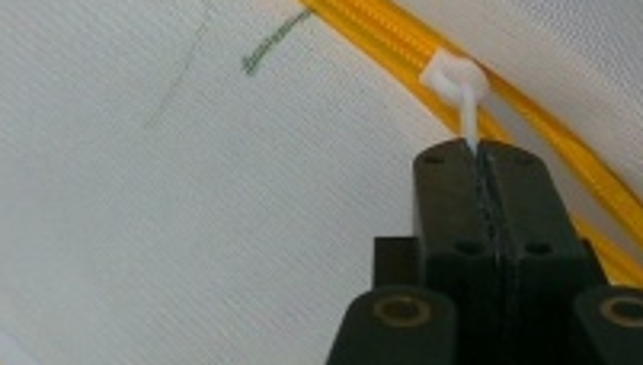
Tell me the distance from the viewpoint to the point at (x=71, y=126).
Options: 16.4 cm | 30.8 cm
16.4 cm
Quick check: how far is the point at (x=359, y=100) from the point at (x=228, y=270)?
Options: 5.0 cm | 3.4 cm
5.0 cm
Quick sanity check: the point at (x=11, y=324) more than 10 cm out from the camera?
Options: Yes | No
Yes
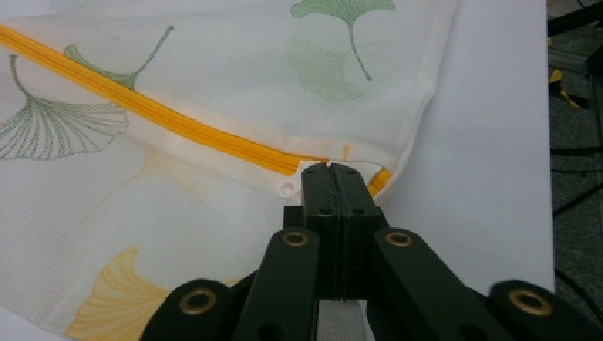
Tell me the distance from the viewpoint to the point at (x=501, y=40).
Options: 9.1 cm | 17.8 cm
17.8 cm
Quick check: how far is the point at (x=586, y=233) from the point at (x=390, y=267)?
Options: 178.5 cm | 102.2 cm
102.2 cm
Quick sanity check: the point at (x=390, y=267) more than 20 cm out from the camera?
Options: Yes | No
No
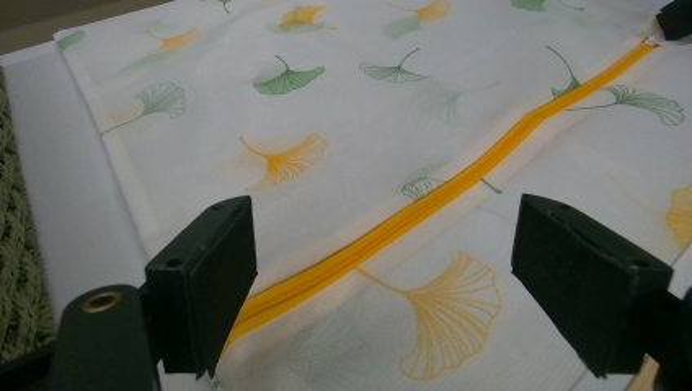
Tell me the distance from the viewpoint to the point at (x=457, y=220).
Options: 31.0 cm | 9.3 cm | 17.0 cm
17.0 cm
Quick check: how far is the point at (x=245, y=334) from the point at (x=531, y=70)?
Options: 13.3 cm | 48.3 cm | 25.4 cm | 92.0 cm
25.4 cm
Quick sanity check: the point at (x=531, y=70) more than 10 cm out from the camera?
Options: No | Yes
Yes
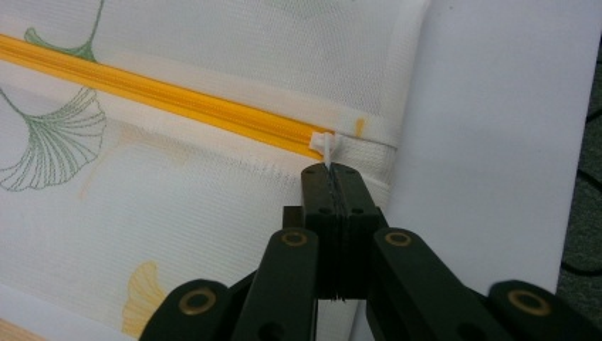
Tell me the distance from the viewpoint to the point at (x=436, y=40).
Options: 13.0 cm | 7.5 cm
13.0 cm
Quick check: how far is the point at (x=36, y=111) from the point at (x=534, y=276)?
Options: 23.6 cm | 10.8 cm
23.6 cm
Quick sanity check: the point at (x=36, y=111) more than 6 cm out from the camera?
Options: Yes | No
Yes
